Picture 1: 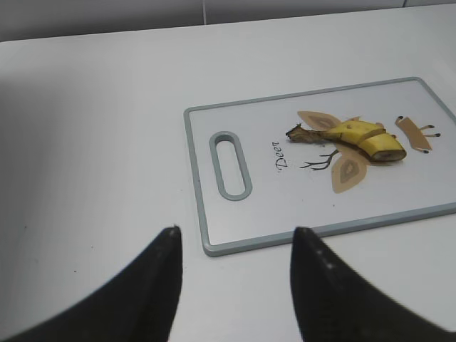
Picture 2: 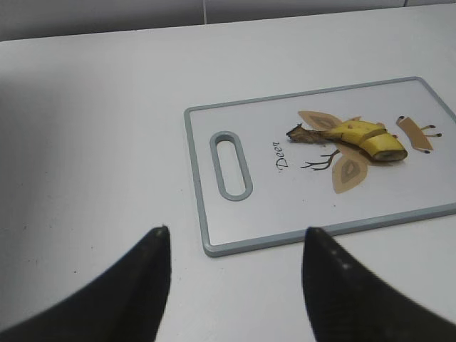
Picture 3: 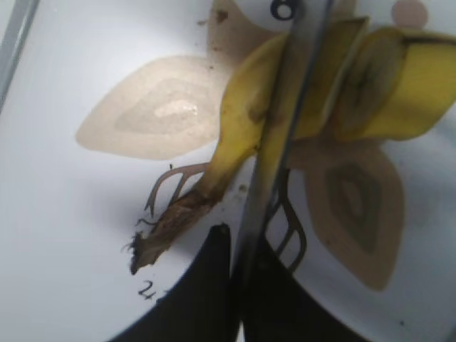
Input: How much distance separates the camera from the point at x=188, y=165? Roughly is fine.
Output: Seen from the camera, the point at x=188, y=165 lies at a depth of 5 in.
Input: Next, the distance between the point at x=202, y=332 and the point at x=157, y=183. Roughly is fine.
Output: Measured point to point, the point at x=202, y=332 and the point at x=157, y=183 are 3 in apart.
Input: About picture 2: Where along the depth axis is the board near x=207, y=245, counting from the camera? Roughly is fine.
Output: Measured from the camera, the board near x=207, y=245 is 14 in away.
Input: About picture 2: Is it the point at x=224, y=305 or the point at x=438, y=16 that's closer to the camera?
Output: Looking at the point at x=224, y=305 and the point at x=438, y=16, the camera sits closer to the point at x=224, y=305.
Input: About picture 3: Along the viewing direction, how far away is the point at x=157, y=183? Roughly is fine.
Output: The depth of the point at x=157, y=183 is 5 in.
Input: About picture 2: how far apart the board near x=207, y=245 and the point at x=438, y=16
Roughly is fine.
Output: Between the board near x=207, y=245 and the point at x=438, y=16, the distance is 24 in.
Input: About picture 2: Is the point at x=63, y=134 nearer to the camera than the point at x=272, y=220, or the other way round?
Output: The nearer to the camera, of the point at x=272, y=220 and the point at x=63, y=134, is the point at x=272, y=220.
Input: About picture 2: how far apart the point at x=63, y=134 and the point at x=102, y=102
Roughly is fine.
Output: The vector from the point at x=63, y=134 to the point at x=102, y=102 has a length of 3 in.
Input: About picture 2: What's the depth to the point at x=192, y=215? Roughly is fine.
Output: The z-distance from the camera to the point at x=192, y=215 is 15 in.
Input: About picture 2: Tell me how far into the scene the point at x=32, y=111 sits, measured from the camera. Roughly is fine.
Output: The distance from the camera to the point at x=32, y=111 is 20 in.
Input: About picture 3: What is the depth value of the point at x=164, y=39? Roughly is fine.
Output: The point at x=164, y=39 appears at a camera distance of 5 in.
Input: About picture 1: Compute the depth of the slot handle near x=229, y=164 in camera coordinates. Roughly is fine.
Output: The slot handle near x=229, y=164 is at a depth of 17 in.
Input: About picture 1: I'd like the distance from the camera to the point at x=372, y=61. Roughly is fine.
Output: In camera coordinates, the point at x=372, y=61 has a depth of 23 in.
